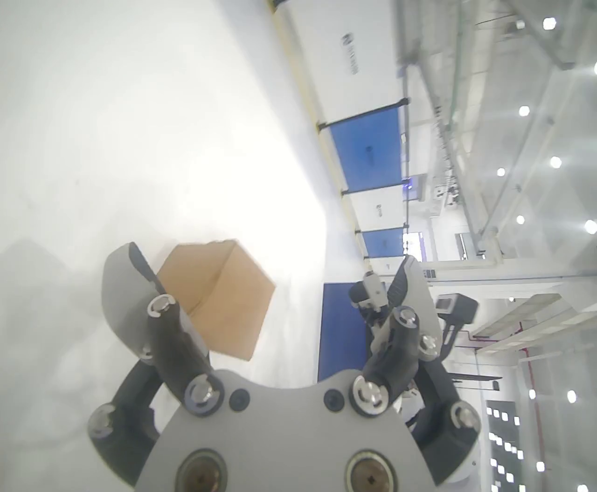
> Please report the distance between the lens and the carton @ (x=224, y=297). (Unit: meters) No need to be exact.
Around 0.2 m.
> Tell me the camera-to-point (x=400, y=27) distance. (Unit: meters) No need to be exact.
Around 2.0 m.
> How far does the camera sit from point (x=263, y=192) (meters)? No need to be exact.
Around 0.4 m.
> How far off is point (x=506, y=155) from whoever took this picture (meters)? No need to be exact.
Around 4.2 m.
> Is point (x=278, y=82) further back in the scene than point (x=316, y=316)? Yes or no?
Yes.
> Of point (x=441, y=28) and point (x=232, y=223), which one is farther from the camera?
Point (x=441, y=28).
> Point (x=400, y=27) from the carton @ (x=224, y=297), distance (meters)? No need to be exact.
Around 3.1 m.
